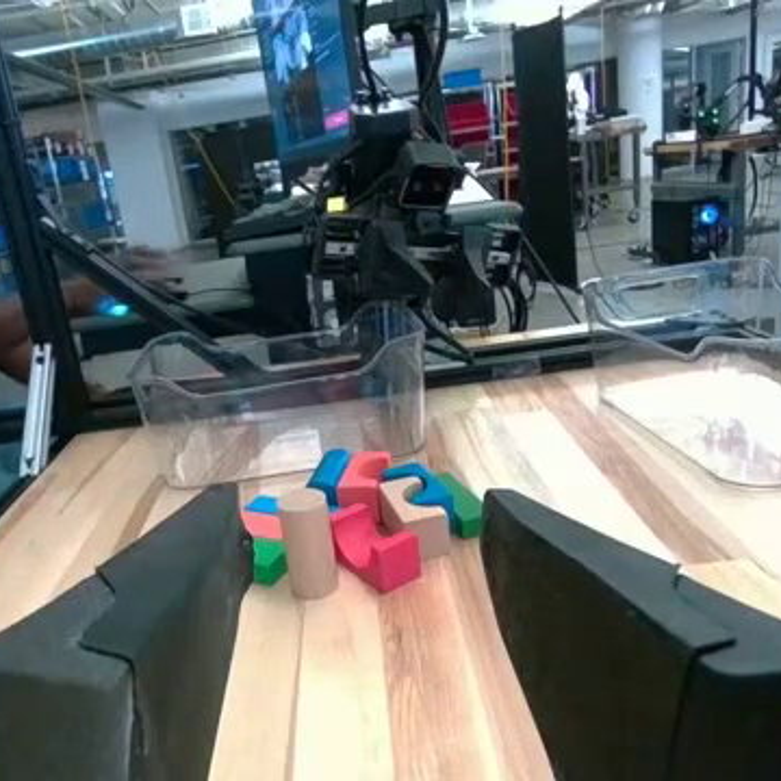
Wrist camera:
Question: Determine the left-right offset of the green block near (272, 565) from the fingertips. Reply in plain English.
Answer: 2.8 cm left to line up with the green block near (272, 565).

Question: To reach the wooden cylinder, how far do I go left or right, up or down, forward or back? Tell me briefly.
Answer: Looks like 0.8 cm left, 15.6 cm down and 26.2 cm forward.

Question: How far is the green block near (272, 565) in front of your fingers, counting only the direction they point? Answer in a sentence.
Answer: That'd be 27.6 cm.

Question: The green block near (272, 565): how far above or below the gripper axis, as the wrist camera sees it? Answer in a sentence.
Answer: Go 19.7 cm down.

